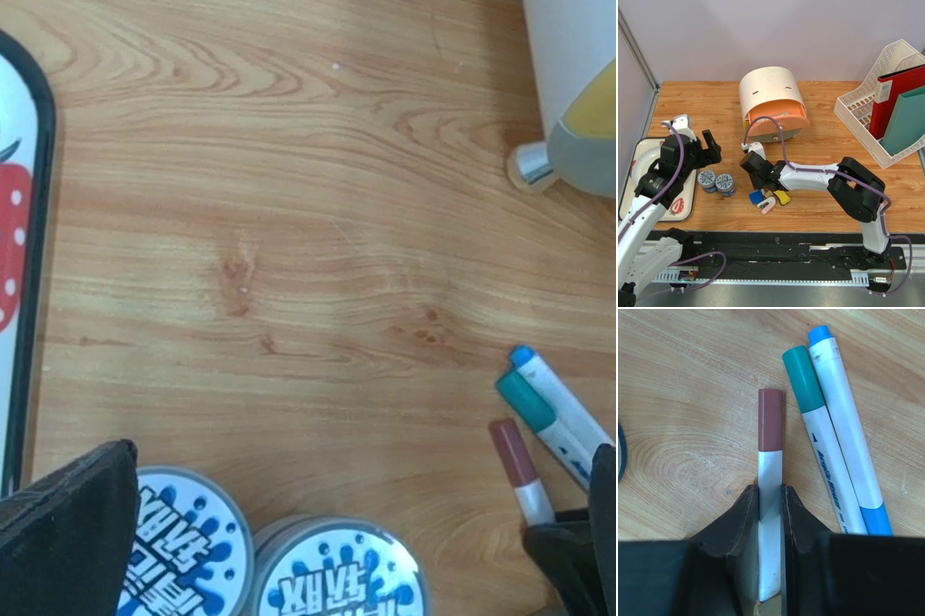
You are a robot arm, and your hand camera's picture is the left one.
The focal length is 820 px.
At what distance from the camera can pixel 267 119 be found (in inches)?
15.11

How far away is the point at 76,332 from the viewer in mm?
345

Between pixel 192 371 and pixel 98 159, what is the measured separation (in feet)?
0.329

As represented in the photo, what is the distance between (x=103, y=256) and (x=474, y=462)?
0.188 metres

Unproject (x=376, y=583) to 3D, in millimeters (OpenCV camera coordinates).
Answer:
(24, 96, 277)

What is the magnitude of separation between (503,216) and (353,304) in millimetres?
91

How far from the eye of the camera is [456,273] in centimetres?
38.7

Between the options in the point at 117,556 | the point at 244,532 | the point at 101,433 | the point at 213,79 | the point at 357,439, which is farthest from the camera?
the point at 213,79

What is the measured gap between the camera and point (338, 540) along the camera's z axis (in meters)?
0.278

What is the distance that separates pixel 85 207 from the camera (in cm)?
35.7

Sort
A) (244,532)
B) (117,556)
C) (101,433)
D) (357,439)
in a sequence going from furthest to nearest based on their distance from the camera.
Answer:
(357,439) > (101,433) > (244,532) > (117,556)

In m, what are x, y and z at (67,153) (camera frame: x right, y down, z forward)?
(-0.102, -0.065, 0.361)

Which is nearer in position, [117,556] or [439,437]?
[117,556]

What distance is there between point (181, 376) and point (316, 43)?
172 millimetres

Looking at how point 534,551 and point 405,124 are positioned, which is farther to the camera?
point 405,124

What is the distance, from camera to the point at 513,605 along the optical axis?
356 mm

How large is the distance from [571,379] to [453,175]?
11.5 cm

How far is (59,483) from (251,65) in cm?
30.2

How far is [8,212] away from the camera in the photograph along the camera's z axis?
34.4 cm

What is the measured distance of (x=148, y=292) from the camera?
13.96 inches

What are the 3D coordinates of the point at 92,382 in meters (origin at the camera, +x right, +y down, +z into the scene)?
(-0.088, 0.031, 0.341)

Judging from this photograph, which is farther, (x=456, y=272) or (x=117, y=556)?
(x=456, y=272)

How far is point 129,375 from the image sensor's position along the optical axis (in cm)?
34.5
